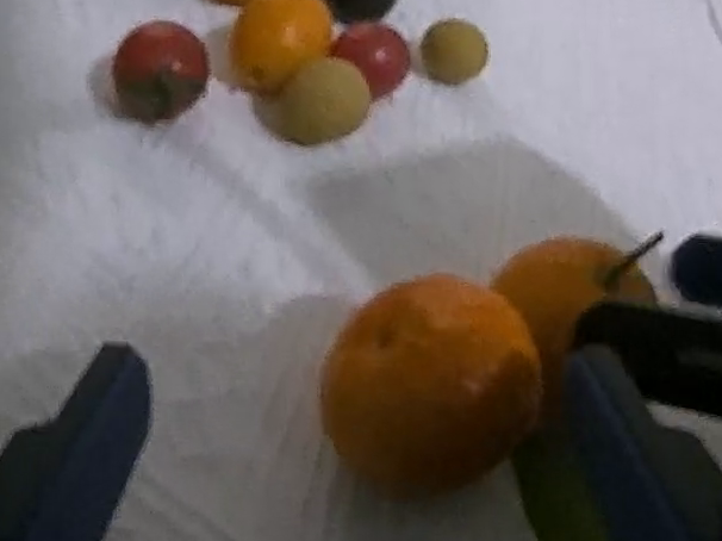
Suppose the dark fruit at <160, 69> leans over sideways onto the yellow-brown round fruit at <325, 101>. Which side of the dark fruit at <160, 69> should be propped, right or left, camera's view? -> right
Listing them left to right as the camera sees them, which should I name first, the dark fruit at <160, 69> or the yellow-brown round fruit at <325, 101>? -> the dark fruit
